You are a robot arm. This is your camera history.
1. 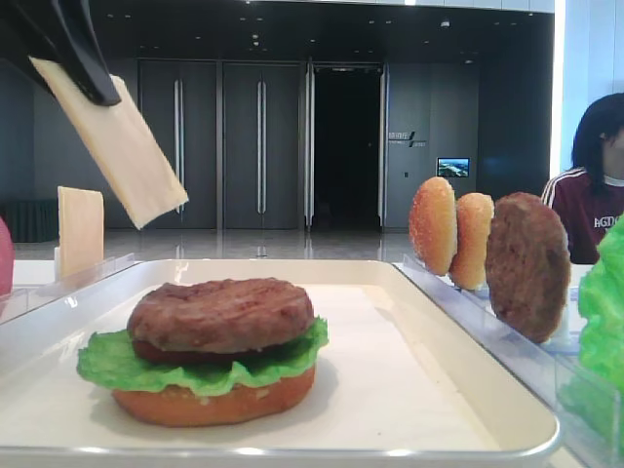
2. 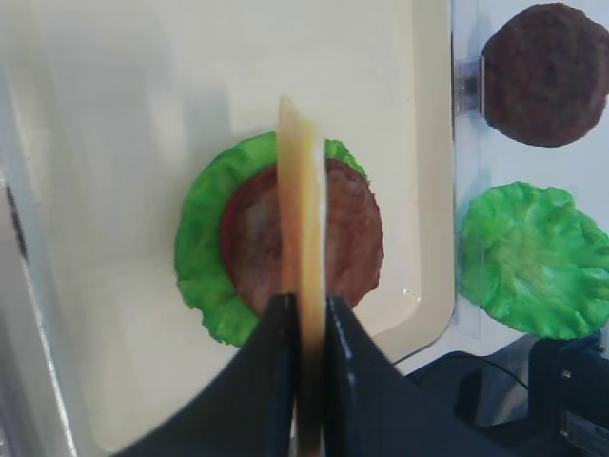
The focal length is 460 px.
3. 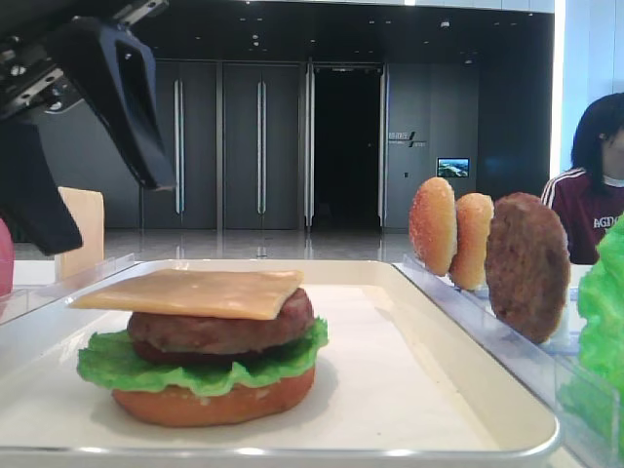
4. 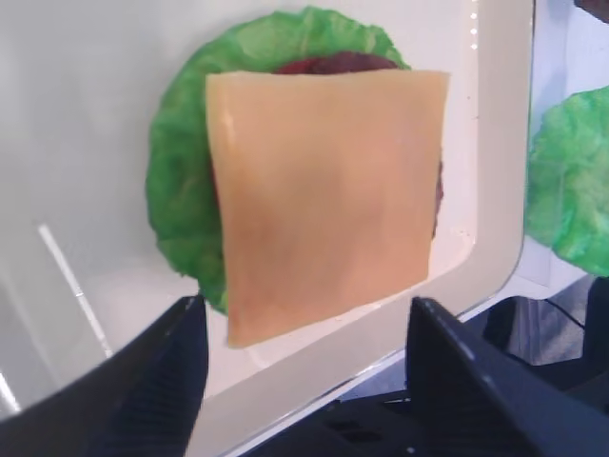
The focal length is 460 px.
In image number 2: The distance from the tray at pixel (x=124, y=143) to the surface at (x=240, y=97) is 0.064m.
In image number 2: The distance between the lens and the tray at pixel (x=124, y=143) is 0.222m.
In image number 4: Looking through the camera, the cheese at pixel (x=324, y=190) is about 0.152m away.
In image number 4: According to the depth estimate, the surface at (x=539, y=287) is 0.327m from the camera.
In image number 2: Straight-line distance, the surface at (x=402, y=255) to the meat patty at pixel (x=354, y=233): 0.097m.
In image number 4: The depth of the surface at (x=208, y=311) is 0.200m.
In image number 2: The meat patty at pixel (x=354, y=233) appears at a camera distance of 0.245m.
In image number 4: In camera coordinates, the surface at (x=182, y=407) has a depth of 0.099m.
